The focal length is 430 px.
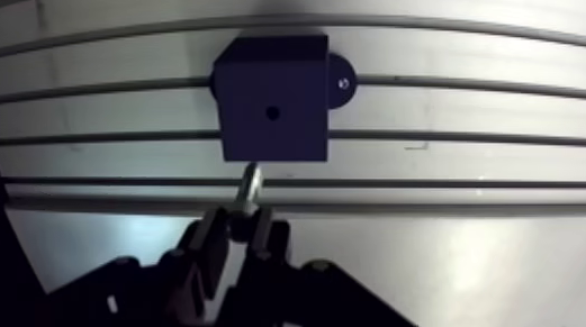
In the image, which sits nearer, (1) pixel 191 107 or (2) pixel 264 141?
(2) pixel 264 141

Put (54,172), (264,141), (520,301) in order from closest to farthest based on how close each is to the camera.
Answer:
(264,141), (54,172), (520,301)

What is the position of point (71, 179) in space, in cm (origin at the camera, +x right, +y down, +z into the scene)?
(-23.9, 1.5, 42.0)

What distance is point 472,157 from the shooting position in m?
0.370

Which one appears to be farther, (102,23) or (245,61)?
(102,23)

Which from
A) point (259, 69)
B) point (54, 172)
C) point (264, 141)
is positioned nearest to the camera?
point (259, 69)

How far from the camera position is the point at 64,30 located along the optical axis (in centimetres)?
33.6

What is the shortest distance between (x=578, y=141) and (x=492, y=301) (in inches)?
8.44

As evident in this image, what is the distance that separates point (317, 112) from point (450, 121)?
0.453 ft

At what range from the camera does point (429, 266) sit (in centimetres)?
43.1

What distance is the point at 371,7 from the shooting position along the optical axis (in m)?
0.313

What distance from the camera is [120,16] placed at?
0.328 m

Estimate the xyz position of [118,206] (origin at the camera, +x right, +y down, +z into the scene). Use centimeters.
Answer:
(-18.3, 4.3, 42.5)

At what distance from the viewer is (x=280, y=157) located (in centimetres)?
30.4

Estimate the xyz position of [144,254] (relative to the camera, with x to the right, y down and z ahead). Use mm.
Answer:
(-165, 99, 449)

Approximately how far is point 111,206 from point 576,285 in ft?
1.797

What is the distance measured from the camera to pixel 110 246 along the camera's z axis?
0.447 meters

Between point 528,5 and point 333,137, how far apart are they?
0.670ft

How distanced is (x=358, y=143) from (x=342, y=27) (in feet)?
0.339

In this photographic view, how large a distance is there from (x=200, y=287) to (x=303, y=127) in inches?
6.76

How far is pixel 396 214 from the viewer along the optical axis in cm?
40.2

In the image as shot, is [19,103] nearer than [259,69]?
No

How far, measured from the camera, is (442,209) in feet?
1.309
